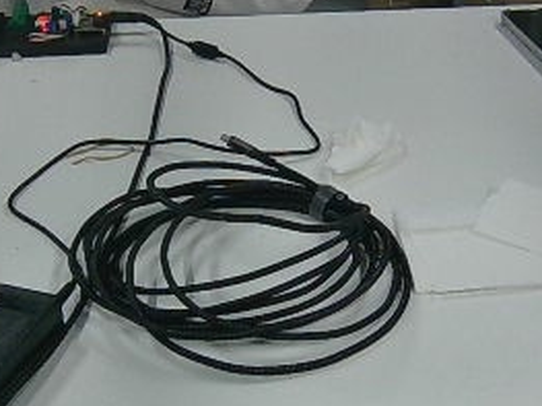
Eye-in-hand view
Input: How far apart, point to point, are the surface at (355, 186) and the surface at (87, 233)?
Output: Close to 209 mm.
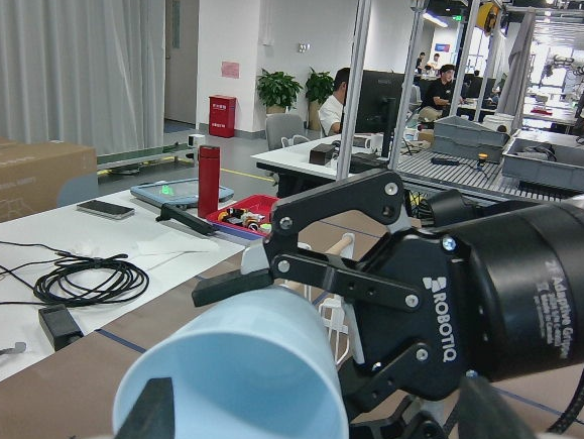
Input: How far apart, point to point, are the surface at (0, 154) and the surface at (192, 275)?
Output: Close to 2407 mm.
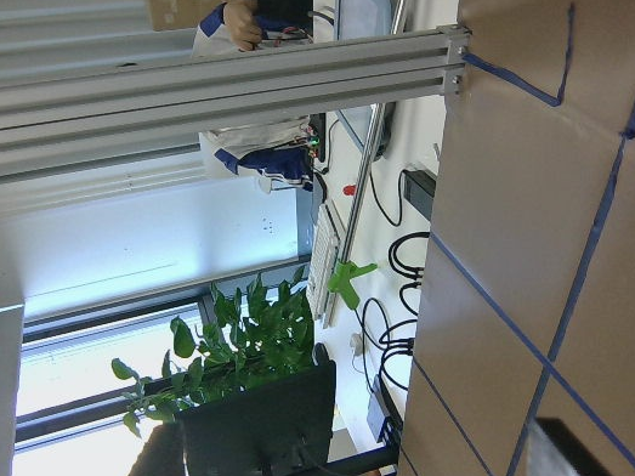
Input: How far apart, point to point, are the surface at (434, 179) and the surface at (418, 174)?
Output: Close to 28 mm.
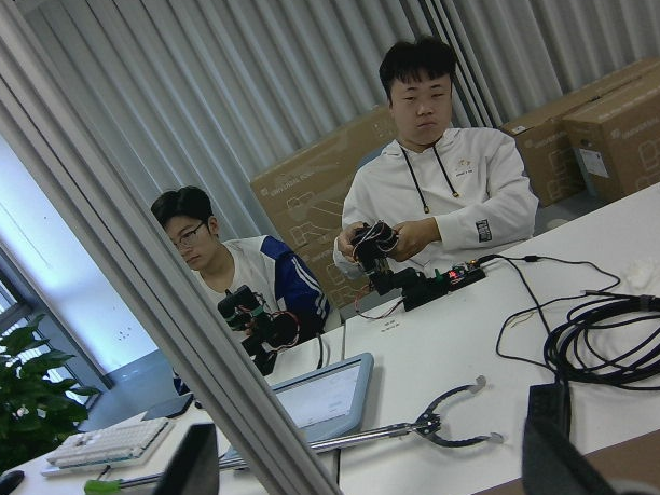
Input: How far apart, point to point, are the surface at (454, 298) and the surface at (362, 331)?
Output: Close to 243 mm.
